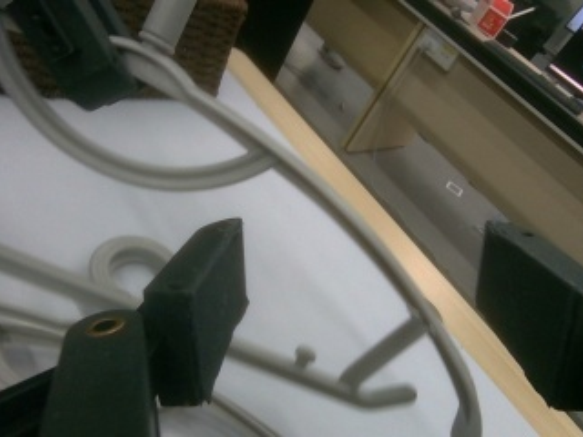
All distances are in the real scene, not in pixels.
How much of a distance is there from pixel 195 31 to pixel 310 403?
1.267 feet

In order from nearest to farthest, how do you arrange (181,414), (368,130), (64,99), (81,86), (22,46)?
(81,86)
(181,414)
(22,46)
(64,99)
(368,130)

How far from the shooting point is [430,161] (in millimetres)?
2472

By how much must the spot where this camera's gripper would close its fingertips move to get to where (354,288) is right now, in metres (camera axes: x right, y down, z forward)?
(0.044, 0.063, 0.278)

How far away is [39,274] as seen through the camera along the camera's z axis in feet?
0.909

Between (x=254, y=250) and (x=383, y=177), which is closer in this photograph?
(x=254, y=250)

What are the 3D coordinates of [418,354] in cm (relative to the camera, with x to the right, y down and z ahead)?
(11.9, 12.8, 36.3)

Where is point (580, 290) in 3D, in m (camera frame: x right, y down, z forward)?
(0.049, 0.012, 0.063)

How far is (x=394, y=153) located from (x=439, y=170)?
13.78 inches

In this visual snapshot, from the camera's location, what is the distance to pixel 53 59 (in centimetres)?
14.6

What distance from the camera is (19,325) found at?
0.785ft

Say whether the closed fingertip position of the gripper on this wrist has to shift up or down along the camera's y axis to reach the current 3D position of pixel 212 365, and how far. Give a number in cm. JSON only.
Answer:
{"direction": "down", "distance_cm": 2.1}

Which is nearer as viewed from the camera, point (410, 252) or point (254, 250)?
point (254, 250)

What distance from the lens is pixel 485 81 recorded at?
1.474m

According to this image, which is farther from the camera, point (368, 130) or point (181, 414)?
point (368, 130)

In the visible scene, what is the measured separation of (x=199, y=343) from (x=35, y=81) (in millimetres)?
409

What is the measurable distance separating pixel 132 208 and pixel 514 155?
1.497m

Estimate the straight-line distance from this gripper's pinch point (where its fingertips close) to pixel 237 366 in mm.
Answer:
209

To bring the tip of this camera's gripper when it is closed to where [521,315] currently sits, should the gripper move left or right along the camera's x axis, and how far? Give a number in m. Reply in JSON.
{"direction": "right", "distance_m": 0.029}

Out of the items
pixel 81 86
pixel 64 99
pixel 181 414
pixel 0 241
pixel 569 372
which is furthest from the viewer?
pixel 64 99

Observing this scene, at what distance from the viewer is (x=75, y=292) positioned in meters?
0.278

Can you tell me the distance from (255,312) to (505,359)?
30.4cm

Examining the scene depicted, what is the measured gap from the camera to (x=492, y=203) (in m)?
1.550

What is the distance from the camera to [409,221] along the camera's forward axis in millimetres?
1869

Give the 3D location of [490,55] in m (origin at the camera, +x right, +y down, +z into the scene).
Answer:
(0.648, -0.530, 1.228)

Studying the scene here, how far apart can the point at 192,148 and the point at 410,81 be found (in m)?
1.550

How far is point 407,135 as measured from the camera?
7.776 feet
